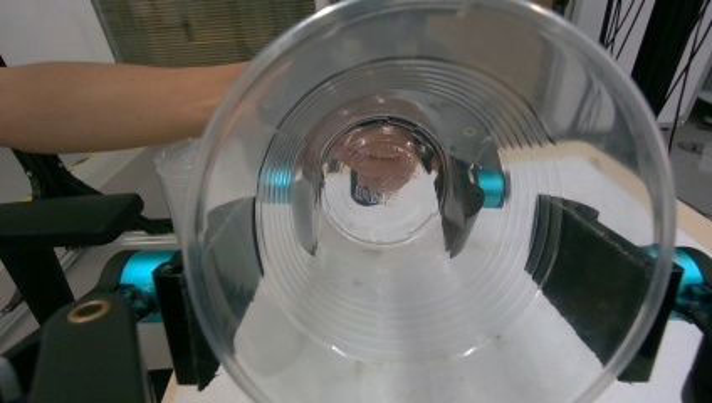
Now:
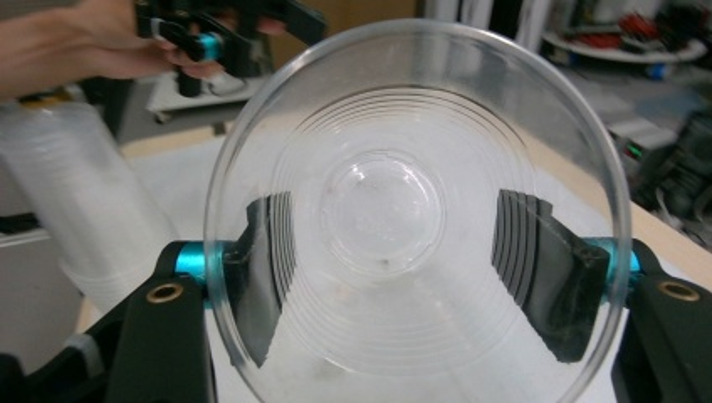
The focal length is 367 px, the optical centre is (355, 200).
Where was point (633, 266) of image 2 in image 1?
on the gripper
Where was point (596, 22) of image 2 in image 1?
out of view
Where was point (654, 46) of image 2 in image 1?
out of view
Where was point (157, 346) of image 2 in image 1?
on the gripper
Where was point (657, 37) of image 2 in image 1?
out of view
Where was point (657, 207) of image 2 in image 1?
out of view
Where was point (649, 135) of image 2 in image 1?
out of view
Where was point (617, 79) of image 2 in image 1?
out of view
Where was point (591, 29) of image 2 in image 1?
out of view
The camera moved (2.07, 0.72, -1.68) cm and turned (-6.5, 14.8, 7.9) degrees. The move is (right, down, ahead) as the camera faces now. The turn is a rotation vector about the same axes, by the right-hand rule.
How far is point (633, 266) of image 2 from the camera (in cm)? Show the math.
Same point in image 1: it moves with the camera, so can't triangulate
Depth by eye ≈ 7.6 cm
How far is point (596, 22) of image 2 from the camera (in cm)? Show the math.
Same point in image 1: out of view, so can't triangulate
Depth by eye ≈ 233.3 cm
